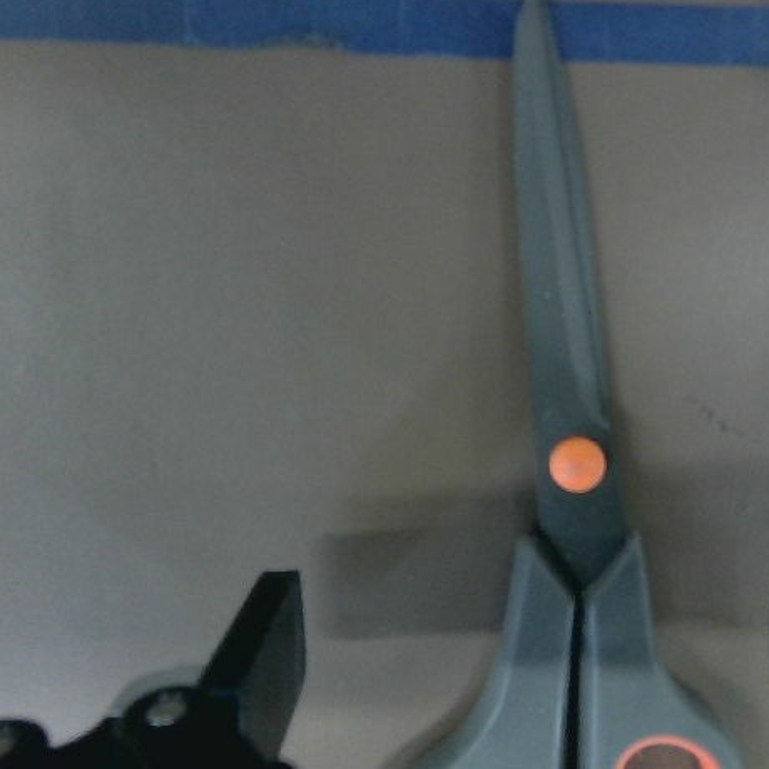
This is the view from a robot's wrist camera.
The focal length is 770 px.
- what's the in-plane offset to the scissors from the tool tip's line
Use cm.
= right: 0.8, down: 0.3
